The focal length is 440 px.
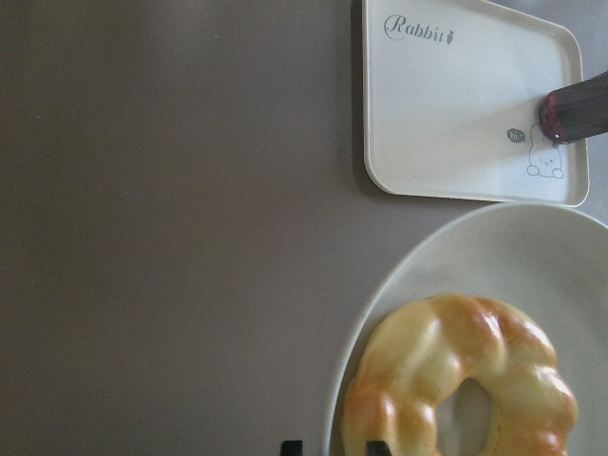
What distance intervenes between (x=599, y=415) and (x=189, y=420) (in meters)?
0.268

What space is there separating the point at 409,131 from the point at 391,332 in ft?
1.033

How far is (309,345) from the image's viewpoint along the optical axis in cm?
38.0

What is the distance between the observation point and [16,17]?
31.1 centimetres

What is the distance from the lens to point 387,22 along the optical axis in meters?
0.437

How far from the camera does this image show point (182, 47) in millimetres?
357

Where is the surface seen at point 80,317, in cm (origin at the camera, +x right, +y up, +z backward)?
(-15.9, -6.2, -31.3)

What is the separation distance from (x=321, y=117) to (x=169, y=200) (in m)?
0.156

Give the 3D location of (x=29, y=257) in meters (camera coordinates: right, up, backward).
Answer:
(-0.189, -0.019, -0.303)

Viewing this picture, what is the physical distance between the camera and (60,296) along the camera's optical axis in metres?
0.309

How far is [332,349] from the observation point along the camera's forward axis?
38.9 centimetres

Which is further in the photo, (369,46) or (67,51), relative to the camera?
(369,46)

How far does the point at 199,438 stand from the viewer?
0.339m

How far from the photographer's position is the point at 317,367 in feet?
1.254

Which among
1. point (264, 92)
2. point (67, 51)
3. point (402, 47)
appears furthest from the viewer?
point (402, 47)

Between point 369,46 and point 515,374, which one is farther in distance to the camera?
point 369,46

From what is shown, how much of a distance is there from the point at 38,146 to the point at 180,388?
0.666 feet

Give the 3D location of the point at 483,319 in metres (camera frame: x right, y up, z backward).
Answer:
(0.070, -0.035, -0.174)

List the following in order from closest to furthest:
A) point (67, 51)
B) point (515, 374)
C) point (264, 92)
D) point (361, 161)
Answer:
1. point (515, 374)
2. point (67, 51)
3. point (264, 92)
4. point (361, 161)

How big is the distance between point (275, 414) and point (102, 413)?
131mm

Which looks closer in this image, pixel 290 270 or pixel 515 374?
pixel 515 374

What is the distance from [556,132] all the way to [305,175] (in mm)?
314

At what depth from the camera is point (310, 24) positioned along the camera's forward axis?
0.405 m
